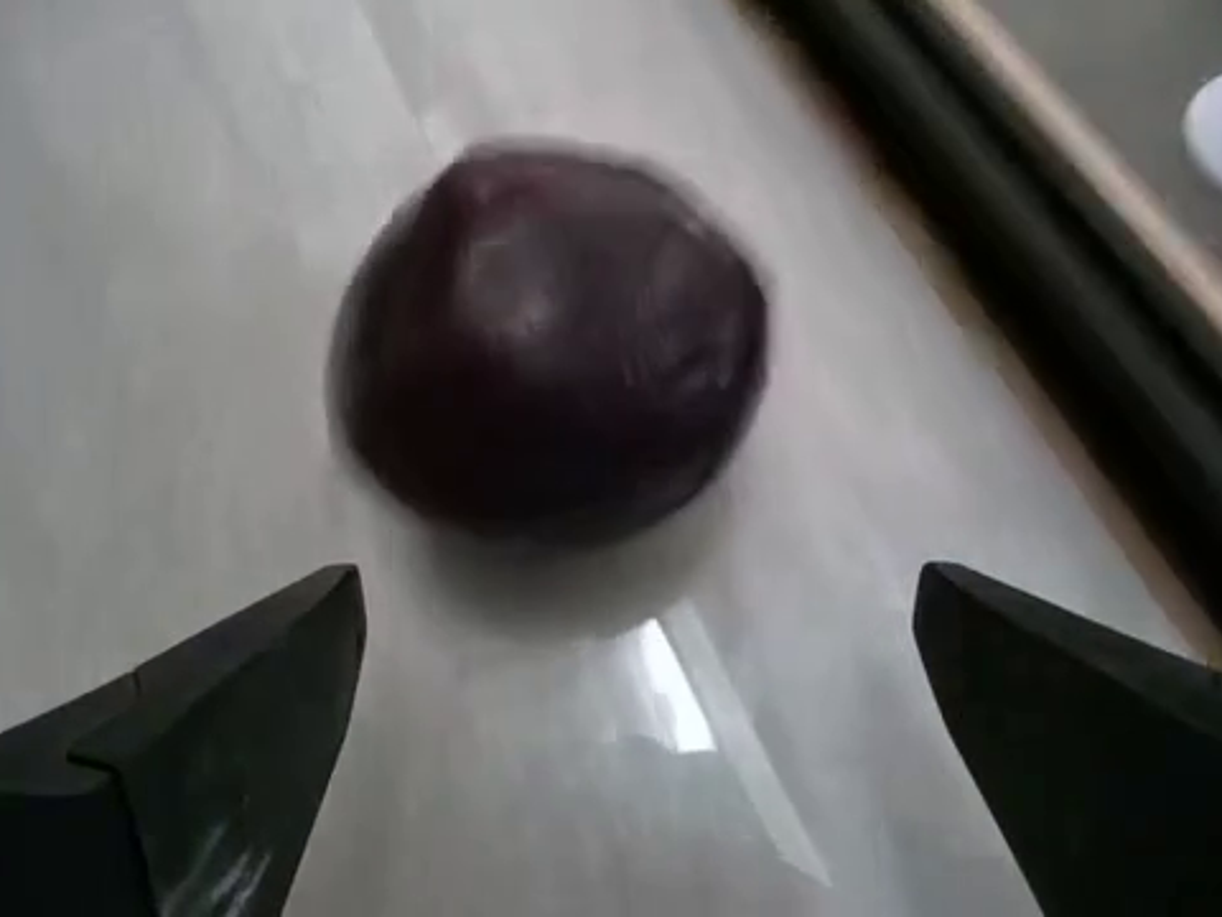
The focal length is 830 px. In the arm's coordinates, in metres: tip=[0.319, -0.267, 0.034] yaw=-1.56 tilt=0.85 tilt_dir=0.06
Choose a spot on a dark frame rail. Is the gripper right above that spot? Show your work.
Dark frame rail: pixel (1065, 284)
Going straight down, the gripper lands at: (637, 701)
Offset right in the image ≈ 0.095 m
Offset up in the image ≈ 0.085 m
Image right, in the arm's axes = (cos(yaw), sin(yaw)) = (cos(-1.56), sin(-1.56)) = (0.011, -1.000)
Image up, in the arm's axes = (-sin(yaw), cos(yaw)) = (1.000, 0.011)
Move = offset right · image right + offset up · image up = 0.095 · (0.011, -1.000) + 0.085 · (1.000, 0.011) = (0.086, -0.094) m
New position = tip + move = (0.319, -0.267) + (0.086, -0.094) = (0.405, -0.361) m
Distance to move = √(0.086² + (-0.094)²) = 0.127 m
Lined up (within 0.02 m)? 0.127 ≥ 0.02, so no
